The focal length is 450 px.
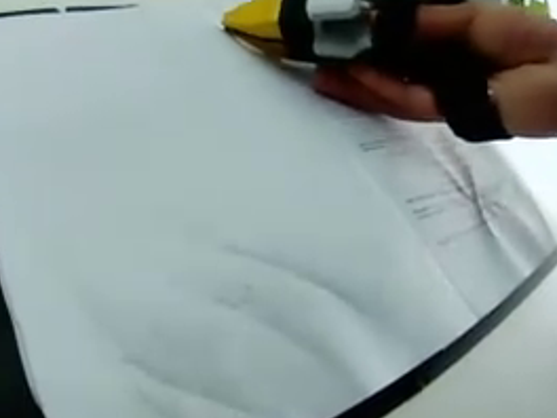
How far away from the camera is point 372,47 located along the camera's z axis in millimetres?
241

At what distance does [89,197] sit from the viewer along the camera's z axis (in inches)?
6.48

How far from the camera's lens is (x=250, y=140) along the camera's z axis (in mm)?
225

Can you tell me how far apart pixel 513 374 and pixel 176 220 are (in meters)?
0.189

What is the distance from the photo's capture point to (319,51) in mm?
257

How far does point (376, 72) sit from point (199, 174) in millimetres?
129

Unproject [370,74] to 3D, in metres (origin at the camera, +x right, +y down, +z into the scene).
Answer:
(0.057, -0.078, 0.253)

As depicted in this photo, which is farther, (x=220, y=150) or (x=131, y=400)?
(x=220, y=150)

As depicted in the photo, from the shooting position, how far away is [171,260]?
0.159m

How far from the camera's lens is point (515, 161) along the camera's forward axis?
0.402 metres

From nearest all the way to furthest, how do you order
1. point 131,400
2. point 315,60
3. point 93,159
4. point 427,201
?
1. point 131,400
2. point 93,159
3. point 427,201
4. point 315,60

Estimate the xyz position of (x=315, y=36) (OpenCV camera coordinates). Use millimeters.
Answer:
(27, -103, 257)

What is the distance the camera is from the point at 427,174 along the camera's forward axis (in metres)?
0.271

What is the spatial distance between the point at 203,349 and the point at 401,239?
0.119 metres

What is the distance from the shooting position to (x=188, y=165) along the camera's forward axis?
0.646 ft

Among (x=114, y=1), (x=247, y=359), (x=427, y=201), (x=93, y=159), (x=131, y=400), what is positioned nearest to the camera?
(x=131, y=400)

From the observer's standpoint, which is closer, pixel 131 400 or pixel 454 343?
pixel 131 400

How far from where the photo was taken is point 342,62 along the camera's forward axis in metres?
0.256

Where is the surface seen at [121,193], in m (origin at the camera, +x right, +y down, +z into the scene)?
(-0.063, -0.007, 0.172)

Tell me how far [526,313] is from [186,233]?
21.2 cm

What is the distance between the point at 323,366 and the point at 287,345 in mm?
16

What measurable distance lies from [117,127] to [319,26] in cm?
13.6

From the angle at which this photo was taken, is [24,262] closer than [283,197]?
Yes
